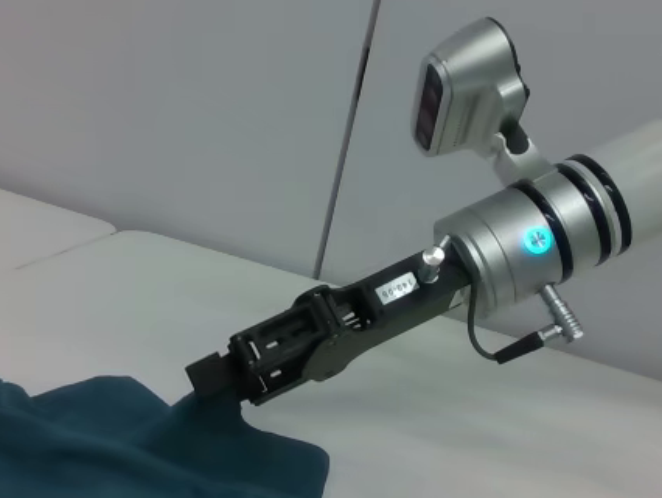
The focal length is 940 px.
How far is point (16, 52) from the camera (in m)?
0.891
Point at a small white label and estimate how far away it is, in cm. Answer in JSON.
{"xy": [403, 284], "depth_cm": 49.8}
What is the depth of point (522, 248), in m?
0.495
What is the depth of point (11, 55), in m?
0.893
